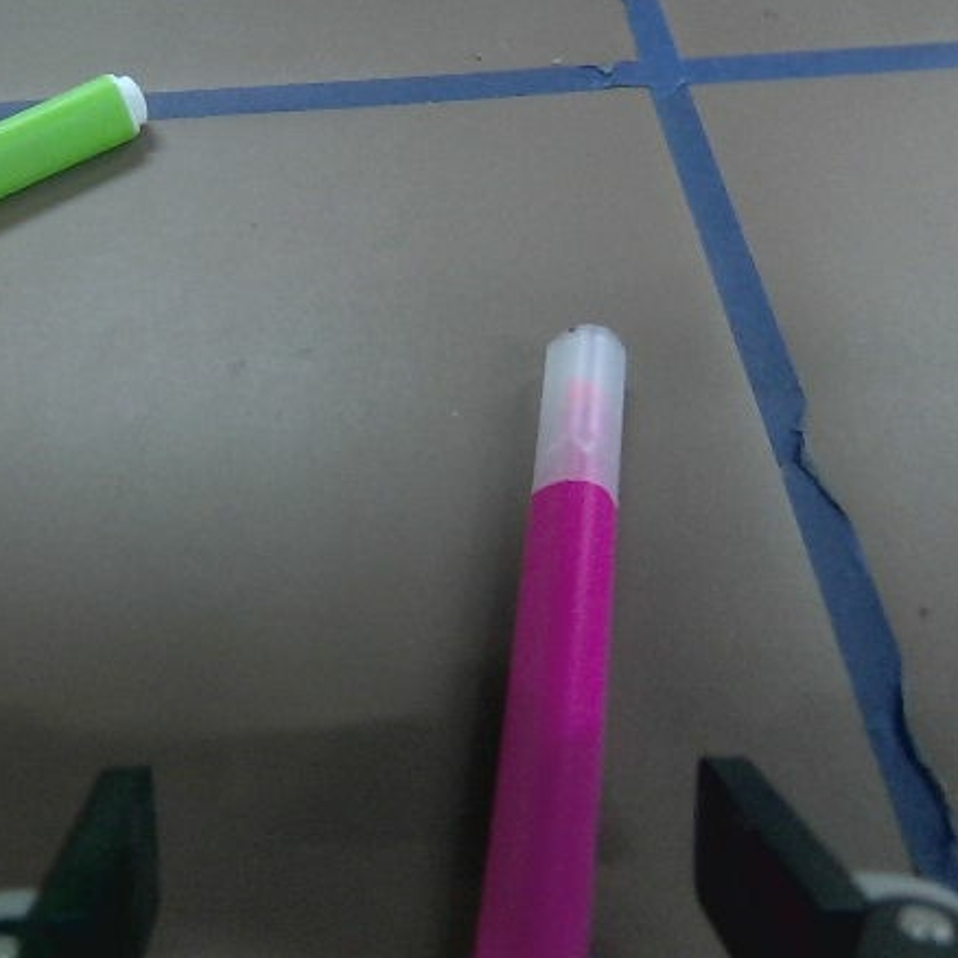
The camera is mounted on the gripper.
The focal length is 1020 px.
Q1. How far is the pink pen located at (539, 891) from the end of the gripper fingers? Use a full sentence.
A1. The straight-line distance between the gripper tips and the pink pen located at (539, 891) is 23 mm.

